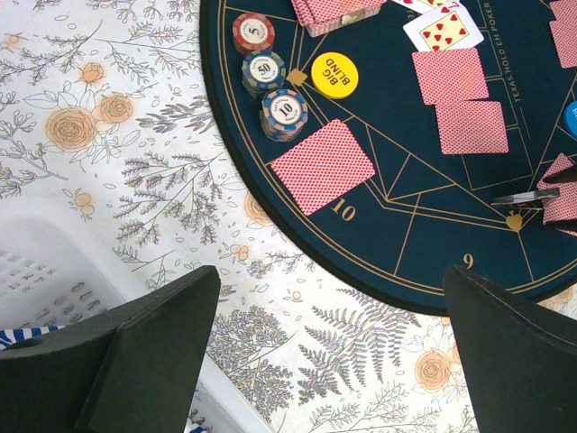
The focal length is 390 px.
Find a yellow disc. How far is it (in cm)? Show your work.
Pixel: (333, 68)
Endpoints: (311, 75), (358, 75)
Size in the image = 358 - 311 = 47 px
Actual size: about 5.0 cm
Distance from the camera = focal length * actual size / size in the image = 390 * 5.0 / 47 = 41.5 cm
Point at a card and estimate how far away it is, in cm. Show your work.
Pixel: (325, 166)
Endpoints: (289, 190), (358, 144)
Size in the image = sqrt((358 - 289)^2 + (190 - 144)^2) = 83 px
Actual size: about 8.6 cm
Distance from the camera = focal length * actual size / size in the image = 390 * 8.6 / 83 = 40.4 cm
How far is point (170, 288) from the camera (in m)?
0.12
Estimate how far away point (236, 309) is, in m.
0.35
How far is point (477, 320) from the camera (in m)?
0.12
